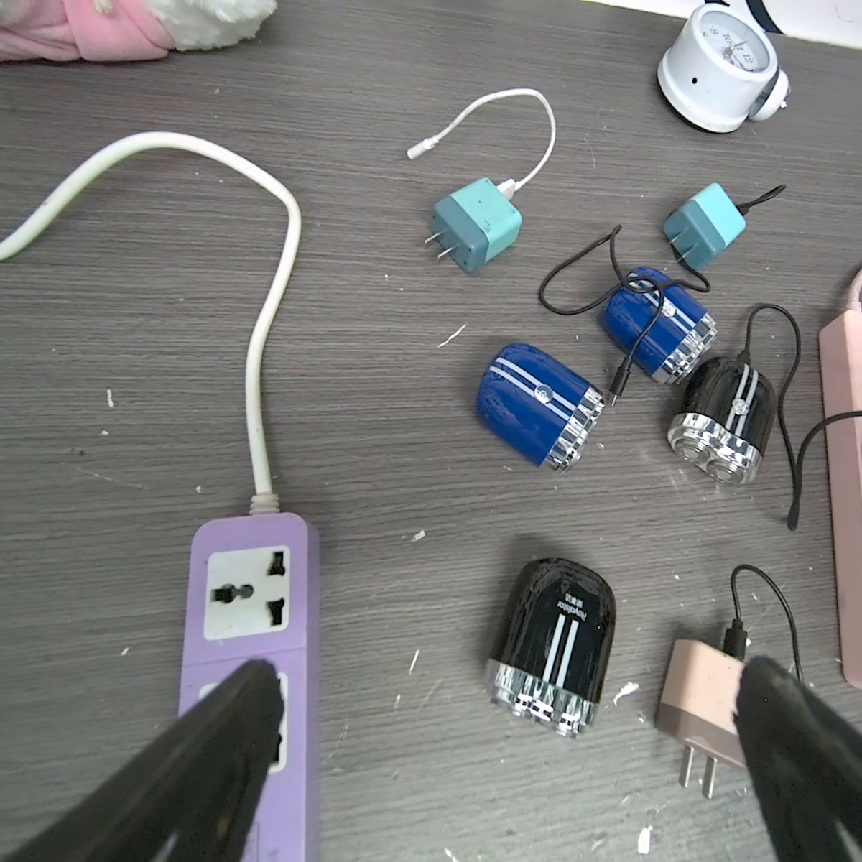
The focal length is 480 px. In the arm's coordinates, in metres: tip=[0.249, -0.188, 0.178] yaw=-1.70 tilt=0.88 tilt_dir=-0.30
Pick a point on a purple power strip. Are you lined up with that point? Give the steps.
Purple power strip: at (244, 596)
Where the gripper would land if it went straight down: (433, 653)
Error right in the picture ≈ -0.085 m
Error up in the picture ≈ 0.023 m
Picture right, in the arm's axes = (cos(yaw), sin(yaw)) = (cos(-1.70), sin(-1.70)) = (-0.129, -0.992)
Picture up, in the arm's axes = (-sin(yaw), cos(yaw)) = (0.992, -0.129)
Move = error right * picture right + error up * picture up = -0.085 * (-0.129, -0.992) + 0.023 * (0.992, -0.129) = (0.034, 0.081) m
Target = tip + move = (0.249, -0.188) + (0.034, 0.081) = (0.283, -0.107) m
Distance to move = sqrt(0.034^2 + 0.081^2) = 0.088 m
Lined up (within 0.02 m)? 0.088 >= 0.02, so no
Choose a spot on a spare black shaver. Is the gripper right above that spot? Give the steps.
Spare black shaver: at (551, 633)
Where the gripper would land if it went straight down: (433, 653)
Error right in the picture ≈ 0.052 m
Error up in the picture ≈ 0.009 m
Picture right, in the arm's axes = (cos(yaw), sin(yaw)) = (cos(-1.70), sin(-1.70)) = (-0.129, -0.992)
Picture up, in the arm's axes = (-sin(yaw), cos(yaw)) = (0.992, -0.129)
Move = error right * picture right + error up * picture up = 0.052 * (-0.129, -0.992) + 0.009 * (0.992, -0.129) = (0.002, -0.053) m
Target = tip + move = (0.249, -0.188) + (0.002, -0.053) = (0.251, -0.241) m
Distance to move = sqrt(0.002^2 + (-0.053)^2) = 0.053 m
Lined up (within 0.02 m)? 0.053 >= 0.02, so no
